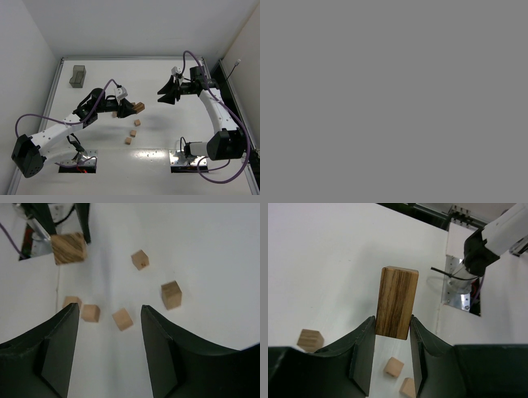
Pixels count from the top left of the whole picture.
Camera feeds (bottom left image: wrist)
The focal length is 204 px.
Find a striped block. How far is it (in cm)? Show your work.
Location: (68, 248)
Edge pixels: (52, 250), (85, 246)
Size in the image = √((85 − 52)² + (250 − 246)²) = 33 px
Real size ≈ 3.3 cm
Distance from the camera = focal length × real size ÷ size in the image = 204 × 3.3 ÷ 33 = 20.4 cm
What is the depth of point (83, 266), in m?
0.53
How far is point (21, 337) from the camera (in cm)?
8.9
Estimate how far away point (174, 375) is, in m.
0.08
